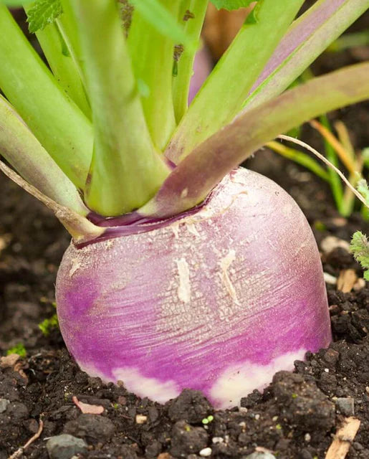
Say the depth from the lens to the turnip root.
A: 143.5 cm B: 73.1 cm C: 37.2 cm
C
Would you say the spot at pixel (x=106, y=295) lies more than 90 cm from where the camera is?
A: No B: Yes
A
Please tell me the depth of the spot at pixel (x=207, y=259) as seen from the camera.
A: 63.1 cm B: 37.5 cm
B
